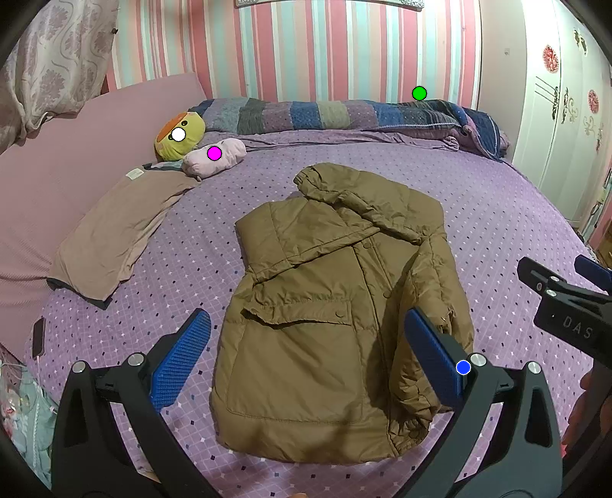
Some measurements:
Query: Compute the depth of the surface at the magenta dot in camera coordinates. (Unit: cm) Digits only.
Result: 97.9
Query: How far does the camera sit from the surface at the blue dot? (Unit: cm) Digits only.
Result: 6.2
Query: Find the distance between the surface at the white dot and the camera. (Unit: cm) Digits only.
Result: 106.6
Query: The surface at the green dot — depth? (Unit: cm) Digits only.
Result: 144.6
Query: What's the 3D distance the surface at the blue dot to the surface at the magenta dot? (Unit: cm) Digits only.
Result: 113.2
